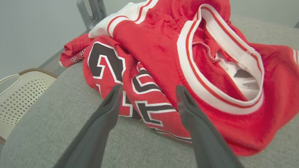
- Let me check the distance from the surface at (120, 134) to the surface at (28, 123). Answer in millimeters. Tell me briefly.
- The distance separating the surface at (120, 134) and the surface at (28, 123) is roughly 125 mm.
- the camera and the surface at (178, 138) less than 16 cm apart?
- Yes.
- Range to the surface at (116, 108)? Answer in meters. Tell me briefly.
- The surface at (116, 108) lies at roughly 0.088 m from the camera.
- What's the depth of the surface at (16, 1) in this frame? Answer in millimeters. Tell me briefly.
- The surface at (16, 1) lies at roughly 443 mm from the camera.
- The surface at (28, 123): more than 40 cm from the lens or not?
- No.
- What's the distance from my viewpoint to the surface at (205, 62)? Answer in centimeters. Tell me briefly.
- The range from the camera to the surface at (205, 62) is 15.0 cm.
